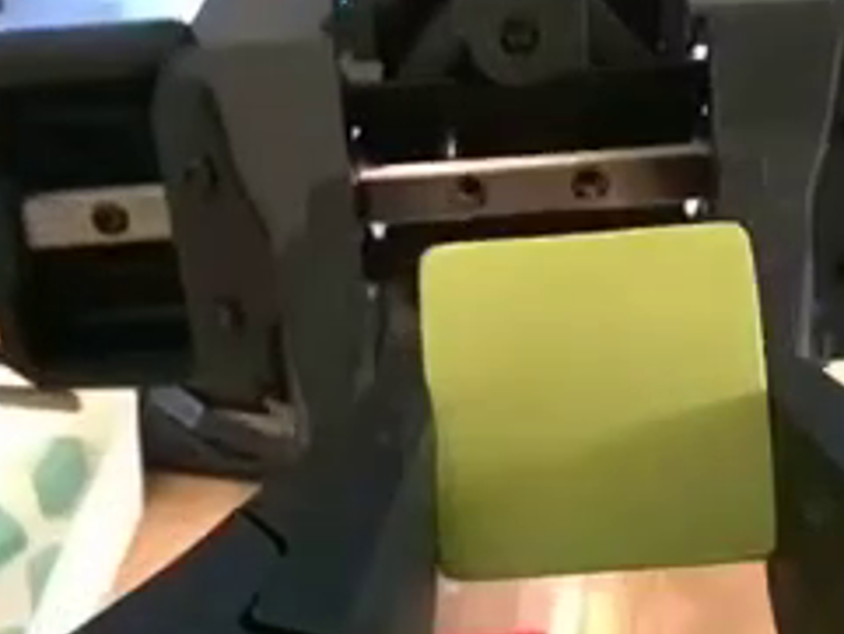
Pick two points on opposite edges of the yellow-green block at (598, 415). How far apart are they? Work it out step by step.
Actual size ≈ 2.9 cm
Endpoints: (585, 236), (610, 568)
Apparent size = sqrt((610 - 585)^2 + (568 - 236)^2) = 333 px
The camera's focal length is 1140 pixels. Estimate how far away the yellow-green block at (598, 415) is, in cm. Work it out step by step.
Distance from the camera = focal length * actual size / apparent size = 1140 * 2.9 / 333 = 9.9 cm
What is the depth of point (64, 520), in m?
0.631
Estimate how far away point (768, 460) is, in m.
0.094
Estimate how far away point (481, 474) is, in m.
0.100
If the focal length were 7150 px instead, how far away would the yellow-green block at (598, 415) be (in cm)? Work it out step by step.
Distance from the camera = focal length * actual size / apparent size = 7150 * 2.9 / 333 = 62.3 cm
